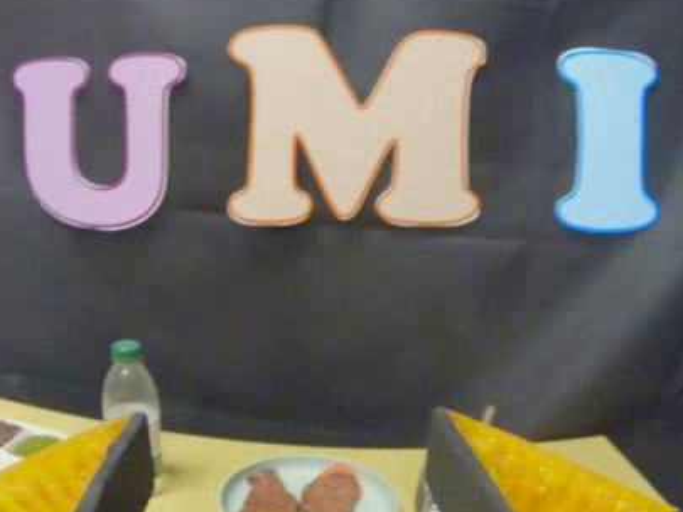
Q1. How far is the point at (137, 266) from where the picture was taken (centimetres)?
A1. Around 77.6 centimetres.

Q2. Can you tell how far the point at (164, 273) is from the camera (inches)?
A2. Around 30.6 inches.

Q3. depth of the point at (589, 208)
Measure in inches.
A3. Around 29.6 inches.

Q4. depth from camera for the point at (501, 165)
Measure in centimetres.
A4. Around 73.9 centimetres.

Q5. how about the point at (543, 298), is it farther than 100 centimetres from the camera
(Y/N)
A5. N.

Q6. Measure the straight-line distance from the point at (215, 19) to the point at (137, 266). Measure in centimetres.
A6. Around 42.9 centimetres.

